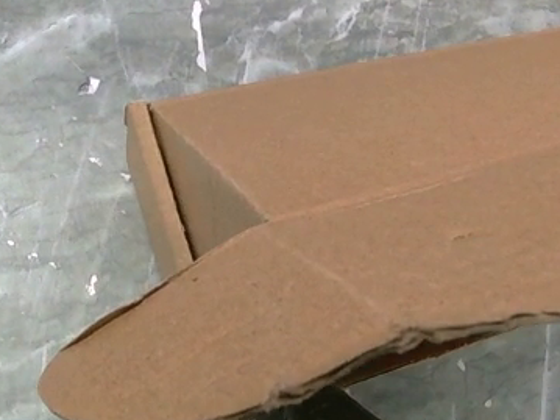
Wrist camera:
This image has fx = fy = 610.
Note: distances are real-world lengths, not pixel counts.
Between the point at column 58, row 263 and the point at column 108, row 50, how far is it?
About 0.083 metres

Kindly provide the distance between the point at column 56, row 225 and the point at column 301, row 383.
About 0.168 metres

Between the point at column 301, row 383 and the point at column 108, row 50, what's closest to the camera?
The point at column 301, row 383

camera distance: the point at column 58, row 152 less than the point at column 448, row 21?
Yes

